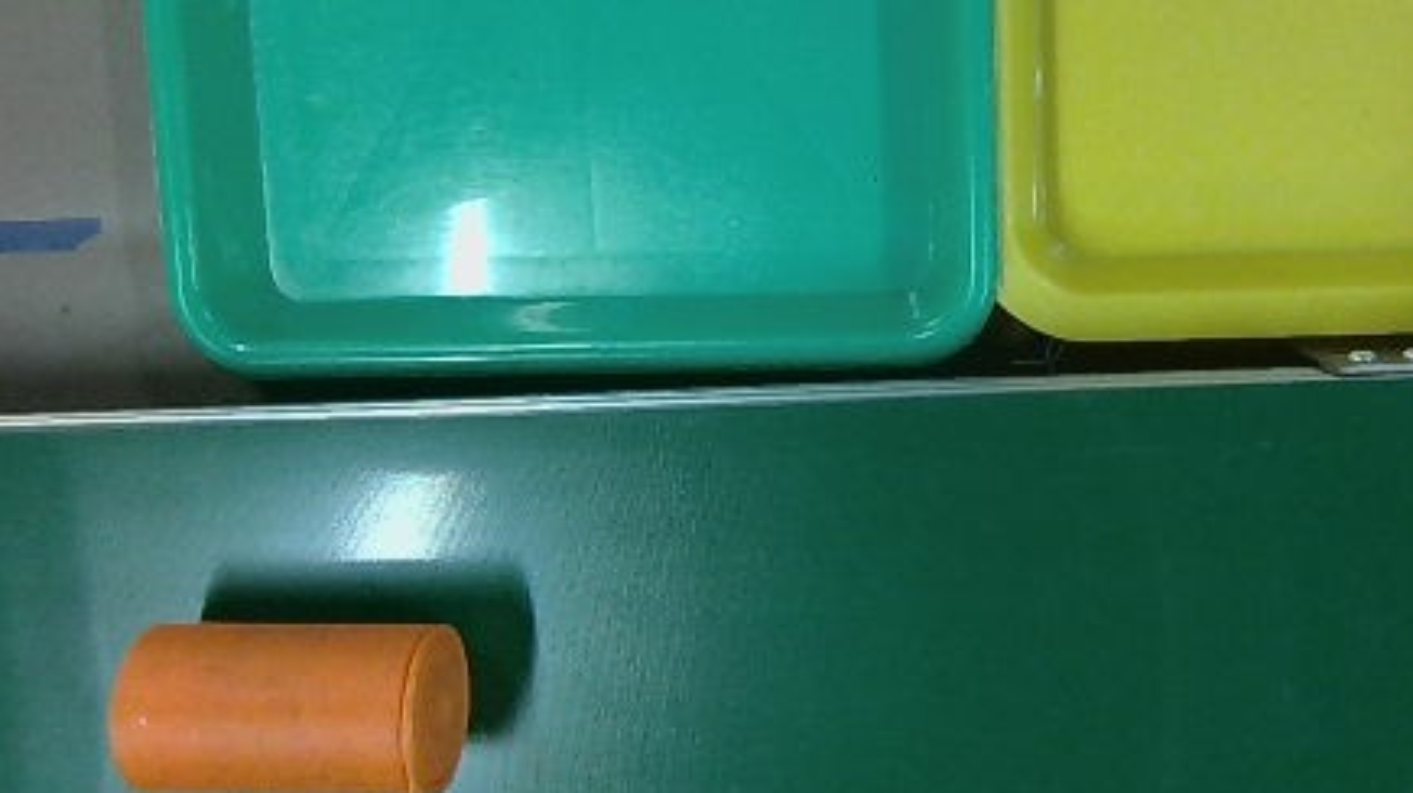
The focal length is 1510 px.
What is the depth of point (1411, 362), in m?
0.415
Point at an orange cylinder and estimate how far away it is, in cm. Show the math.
Location: (225, 706)
Endpoints: (108, 711), (466, 711)
Apparent size = 466 - 108 = 358 px
Physical size ≈ 9.2 cm
Distance = focal length × physical size / apparent size = 1510 × 9.2 / 358 = 38.8 cm
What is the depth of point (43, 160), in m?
0.479
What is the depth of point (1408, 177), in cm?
46.9
